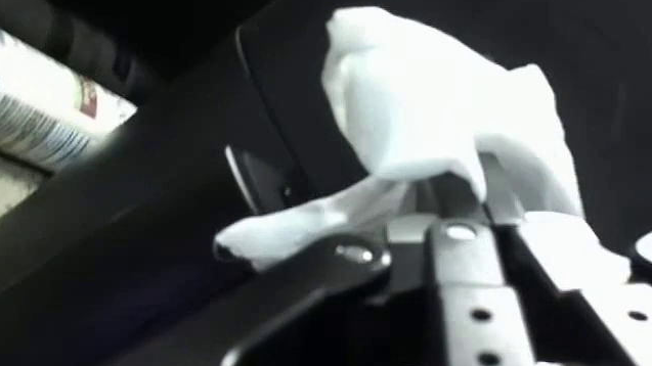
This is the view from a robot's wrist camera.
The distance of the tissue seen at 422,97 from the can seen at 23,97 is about 27.0 centimeters.
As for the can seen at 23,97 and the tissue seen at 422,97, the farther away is the can.
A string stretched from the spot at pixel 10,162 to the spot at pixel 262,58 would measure 19.7 centimeters.
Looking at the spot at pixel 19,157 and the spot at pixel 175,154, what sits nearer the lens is the spot at pixel 175,154.
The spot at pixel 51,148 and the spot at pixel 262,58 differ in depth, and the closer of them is the spot at pixel 262,58.
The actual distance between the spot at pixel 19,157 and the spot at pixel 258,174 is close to 24.9 centimeters.
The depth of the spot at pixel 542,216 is 14.4 centimeters.
